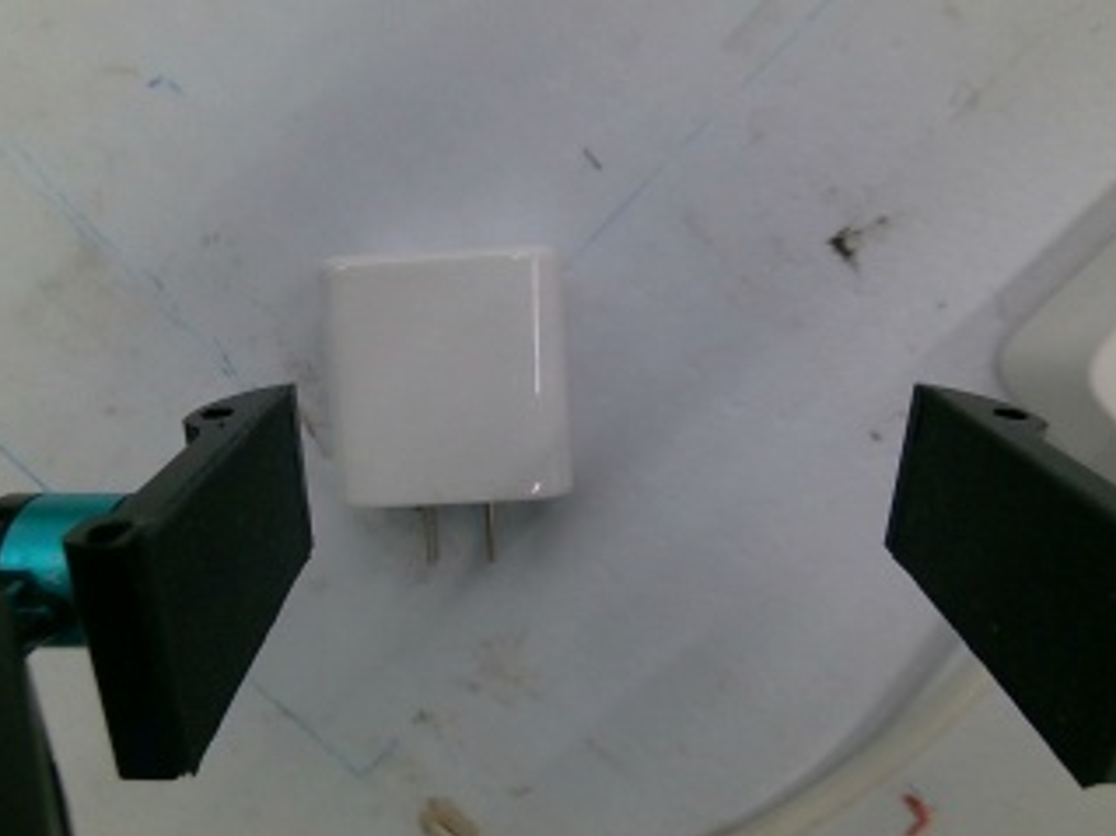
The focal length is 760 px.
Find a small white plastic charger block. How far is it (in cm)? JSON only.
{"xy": [446, 320], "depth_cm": 14.6}
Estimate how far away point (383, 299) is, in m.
0.146
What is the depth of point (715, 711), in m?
0.176
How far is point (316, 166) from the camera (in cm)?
16.7
